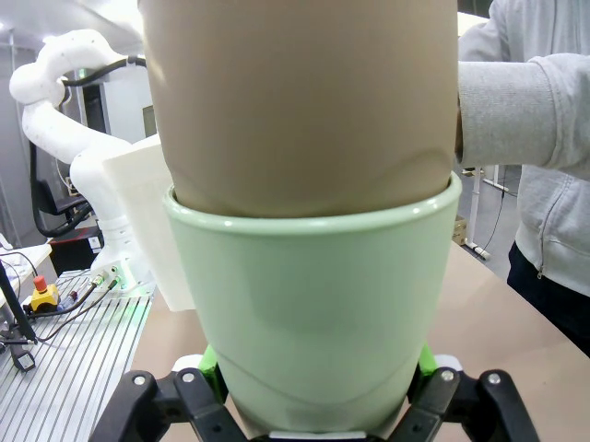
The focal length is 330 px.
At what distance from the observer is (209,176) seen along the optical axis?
2.37 inches

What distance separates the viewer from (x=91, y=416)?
458 millimetres

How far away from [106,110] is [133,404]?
428.3 centimetres

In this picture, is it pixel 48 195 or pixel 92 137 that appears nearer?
pixel 92 137

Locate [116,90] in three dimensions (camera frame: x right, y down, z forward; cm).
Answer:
(-212.5, -166.5, 330.2)

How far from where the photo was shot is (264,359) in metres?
0.074

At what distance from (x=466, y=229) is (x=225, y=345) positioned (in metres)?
2.785

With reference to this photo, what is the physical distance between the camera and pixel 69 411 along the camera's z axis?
461mm

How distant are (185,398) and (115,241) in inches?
34.26

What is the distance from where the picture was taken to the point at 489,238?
2546 mm

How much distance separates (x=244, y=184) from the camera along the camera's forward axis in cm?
5.8

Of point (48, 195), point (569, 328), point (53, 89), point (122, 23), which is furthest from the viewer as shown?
point (122, 23)

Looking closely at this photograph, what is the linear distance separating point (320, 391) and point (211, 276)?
0.129 ft

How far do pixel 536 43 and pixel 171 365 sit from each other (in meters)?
0.715

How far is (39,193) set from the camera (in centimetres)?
245.7

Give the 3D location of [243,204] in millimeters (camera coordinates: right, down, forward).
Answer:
(-10, -5, 60)

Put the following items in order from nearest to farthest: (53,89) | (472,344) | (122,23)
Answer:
(472,344) → (53,89) → (122,23)

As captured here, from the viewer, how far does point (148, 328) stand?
48.3cm

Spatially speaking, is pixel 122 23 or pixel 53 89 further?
pixel 122 23

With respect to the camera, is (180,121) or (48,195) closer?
(180,121)

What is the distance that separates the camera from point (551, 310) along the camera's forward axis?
1.703 ft

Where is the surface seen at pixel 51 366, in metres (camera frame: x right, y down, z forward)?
(-0.557, 0.308, 0.565)

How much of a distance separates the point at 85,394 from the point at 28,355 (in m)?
0.206
